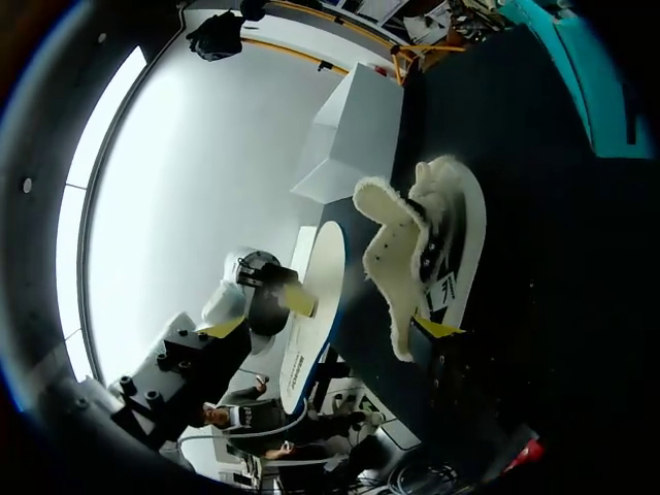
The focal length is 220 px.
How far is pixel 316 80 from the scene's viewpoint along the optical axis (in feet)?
4.848

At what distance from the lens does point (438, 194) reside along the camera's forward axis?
21.3 centimetres

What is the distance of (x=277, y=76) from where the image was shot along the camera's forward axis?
1377 millimetres

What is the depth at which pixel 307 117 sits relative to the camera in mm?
1516

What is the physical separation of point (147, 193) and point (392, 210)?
5.866ft

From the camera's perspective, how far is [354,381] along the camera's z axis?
1.518 metres

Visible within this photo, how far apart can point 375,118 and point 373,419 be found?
5.539 feet

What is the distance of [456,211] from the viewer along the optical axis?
205 mm

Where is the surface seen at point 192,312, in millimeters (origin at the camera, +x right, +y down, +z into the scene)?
(-1073, 516, 1367)

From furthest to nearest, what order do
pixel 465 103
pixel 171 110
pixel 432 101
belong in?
1. pixel 171 110
2. pixel 432 101
3. pixel 465 103

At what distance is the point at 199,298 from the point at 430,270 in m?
1.665

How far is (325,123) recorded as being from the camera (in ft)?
2.257

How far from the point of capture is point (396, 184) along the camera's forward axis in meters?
0.407

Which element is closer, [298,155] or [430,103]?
[430,103]

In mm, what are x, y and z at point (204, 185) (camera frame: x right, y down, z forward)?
(-924, -444, 1345)

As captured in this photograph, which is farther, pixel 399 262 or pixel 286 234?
pixel 286 234

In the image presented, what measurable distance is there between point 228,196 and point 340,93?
1191 mm

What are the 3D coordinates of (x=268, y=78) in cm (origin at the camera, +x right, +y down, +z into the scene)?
(-52.6, -139.5, 135.9)

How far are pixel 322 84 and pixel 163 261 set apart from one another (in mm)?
1940

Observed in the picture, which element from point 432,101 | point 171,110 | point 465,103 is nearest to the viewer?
point 465,103

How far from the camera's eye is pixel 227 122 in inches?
52.27

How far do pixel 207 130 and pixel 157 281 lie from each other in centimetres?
121.8
